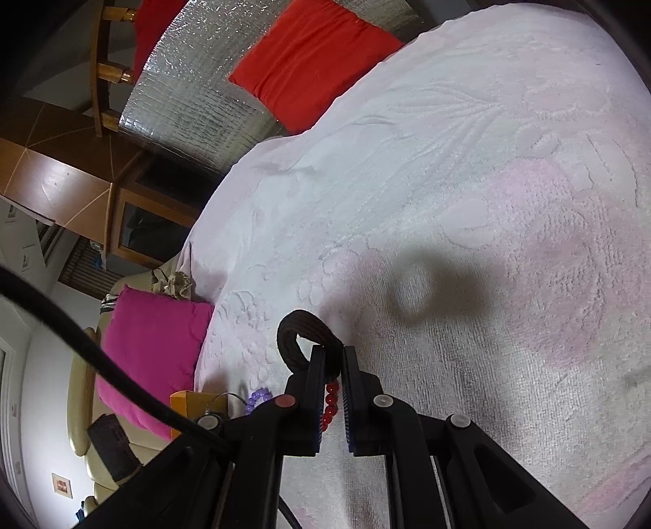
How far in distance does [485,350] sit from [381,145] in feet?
0.720

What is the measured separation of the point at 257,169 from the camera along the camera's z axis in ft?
1.483

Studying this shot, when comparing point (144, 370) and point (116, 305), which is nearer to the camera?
point (144, 370)

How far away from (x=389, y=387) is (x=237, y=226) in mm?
462

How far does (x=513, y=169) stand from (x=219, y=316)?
477 mm

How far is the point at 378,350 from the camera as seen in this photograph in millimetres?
165

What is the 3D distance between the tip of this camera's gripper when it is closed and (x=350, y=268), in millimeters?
90

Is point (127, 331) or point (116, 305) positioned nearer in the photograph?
point (127, 331)

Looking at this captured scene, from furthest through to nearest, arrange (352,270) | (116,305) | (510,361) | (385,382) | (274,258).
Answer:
(116,305) → (274,258) → (352,270) → (385,382) → (510,361)

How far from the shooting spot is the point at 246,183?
470mm

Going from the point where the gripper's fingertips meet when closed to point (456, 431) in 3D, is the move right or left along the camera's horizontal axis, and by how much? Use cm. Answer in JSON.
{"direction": "right", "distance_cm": 3.9}

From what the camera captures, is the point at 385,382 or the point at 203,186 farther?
the point at 203,186

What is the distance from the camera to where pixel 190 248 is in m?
0.605

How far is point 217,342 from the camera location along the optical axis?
0.419m

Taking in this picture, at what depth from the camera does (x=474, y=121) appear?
14.6 centimetres

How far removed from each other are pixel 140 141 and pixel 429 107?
1.029 metres

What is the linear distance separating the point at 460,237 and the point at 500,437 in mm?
117

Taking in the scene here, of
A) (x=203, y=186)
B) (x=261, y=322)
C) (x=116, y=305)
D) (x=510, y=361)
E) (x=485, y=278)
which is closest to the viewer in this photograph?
(x=510, y=361)

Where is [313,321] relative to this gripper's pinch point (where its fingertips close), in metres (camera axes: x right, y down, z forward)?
(-0.010, -0.018, 0.002)

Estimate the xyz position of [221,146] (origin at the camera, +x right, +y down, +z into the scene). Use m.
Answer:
(-0.423, -0.545, 0.795)

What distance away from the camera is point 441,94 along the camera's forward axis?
18.4 cm

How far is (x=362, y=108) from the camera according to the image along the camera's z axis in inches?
11.65

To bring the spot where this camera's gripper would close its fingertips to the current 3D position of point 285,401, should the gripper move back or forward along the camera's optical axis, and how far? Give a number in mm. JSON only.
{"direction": "back", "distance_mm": 50}

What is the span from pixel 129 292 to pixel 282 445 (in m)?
0.764

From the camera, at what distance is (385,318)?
168 millimetres

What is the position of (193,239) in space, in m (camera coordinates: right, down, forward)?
(-0.372, -0.131, 0.604)

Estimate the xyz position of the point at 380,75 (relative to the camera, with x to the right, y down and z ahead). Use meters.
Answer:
(0.086, -0.362, 0.306)
